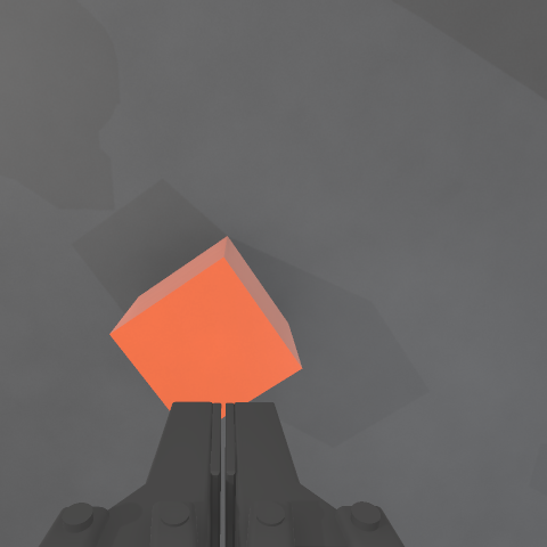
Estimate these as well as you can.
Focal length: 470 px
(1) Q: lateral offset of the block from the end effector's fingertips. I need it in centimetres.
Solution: Left: 0.5 cm.
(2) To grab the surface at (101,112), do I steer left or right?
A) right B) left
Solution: B
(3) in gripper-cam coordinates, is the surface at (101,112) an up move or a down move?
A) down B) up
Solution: B
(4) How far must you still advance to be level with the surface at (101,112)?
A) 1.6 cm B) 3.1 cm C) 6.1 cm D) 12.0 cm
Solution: D
